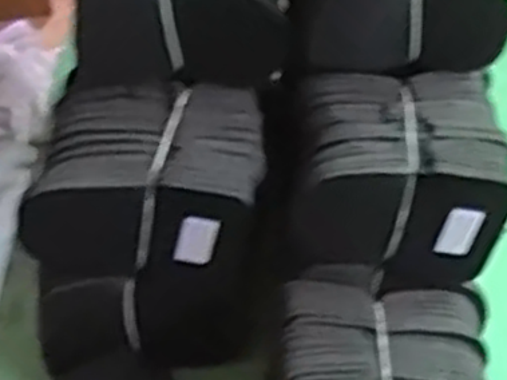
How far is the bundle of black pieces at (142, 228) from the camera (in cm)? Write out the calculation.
Opposite edges: (166, 83), (166, 365)
Real size ≈ 20.5 cm
Apparent size = 365 − 83 = 282 px
Focal length ≈ 940 px
Distance = focal length × real size ÷ apparent size = 940 × 20.5 ÷ 282 = 68.3 cm
